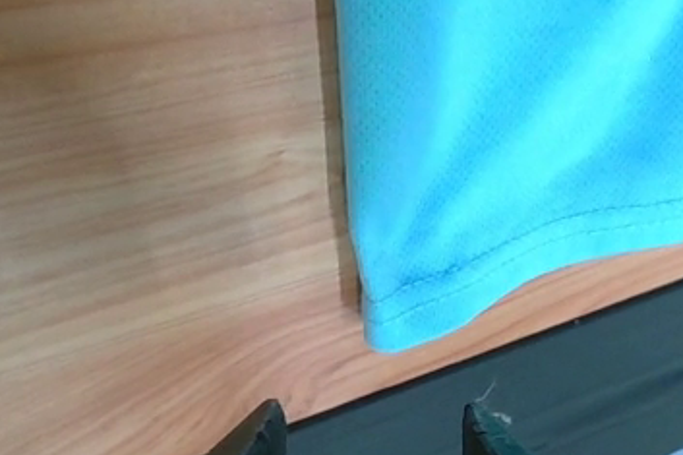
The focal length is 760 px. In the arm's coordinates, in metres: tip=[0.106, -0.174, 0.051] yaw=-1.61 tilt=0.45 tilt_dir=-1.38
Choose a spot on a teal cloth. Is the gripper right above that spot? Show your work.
Teal cloth: at (606, 47)
Spot straight below the gripper: (287, 275)
Offset right in the picture ≈ 0.078 m
Offset up in the picture ≈ 0.044 m
Picture right, in the arm's axes = (cos(yaw), sin(yaw)) = (cos(-1.61), sin(-1.61)) = (-0.039, -0.999)
Picture up, in the arm's axes = (-sin(yaw), cos(yaw)) = (0.999, -0.039)
Move = offset right · picture right + offset up · picture up = 0.078 · (-0.039, -0.999) + 0.044 · (0.999, -0.039) = (0.041, -0.080) m
Goal = tip + move = (0.106, -0.174) + (0.041, -0.080) = (0.147, -0.254) m
Length of the move = √(0.041² + (-0.080)²) = 0.090 m
Lined up (within 0.02 m)? 0.090 ≥ 0.02, so no
